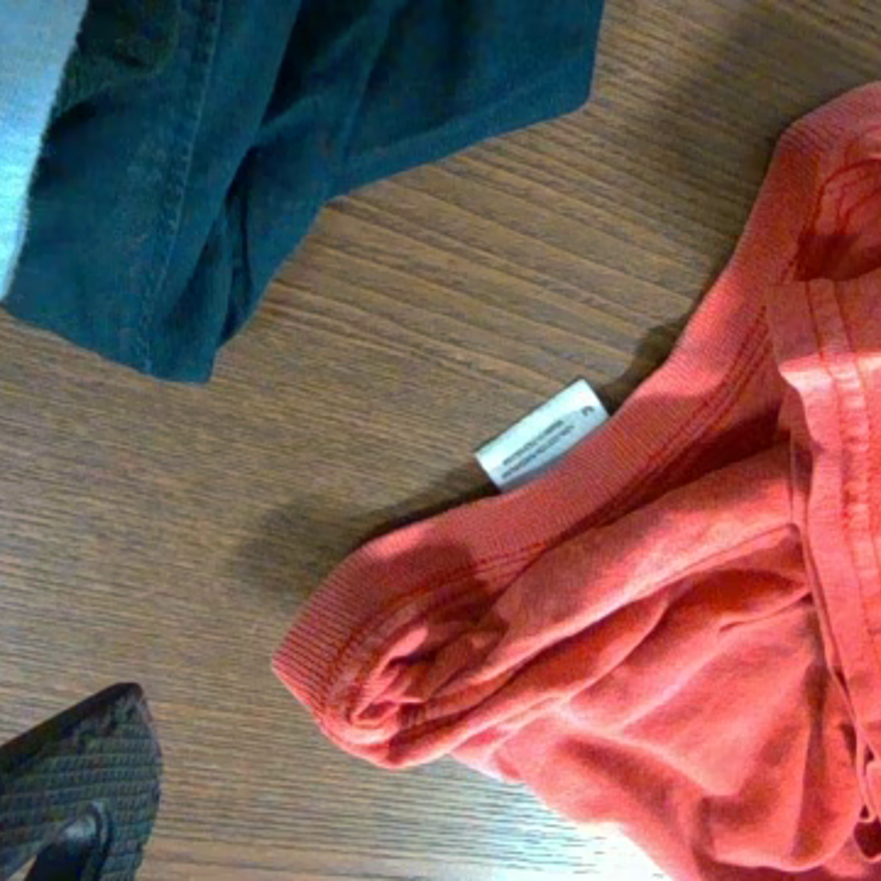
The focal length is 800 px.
Is the dark blue garment at <292, 99> on the gripper's line, within 4 centimetres? True or false?
Answer: False.
How far ahead of your fingertips is the small white tag at <542, 436>, counting only the way the gripper faces?
Answer: 10.9 centimetres.
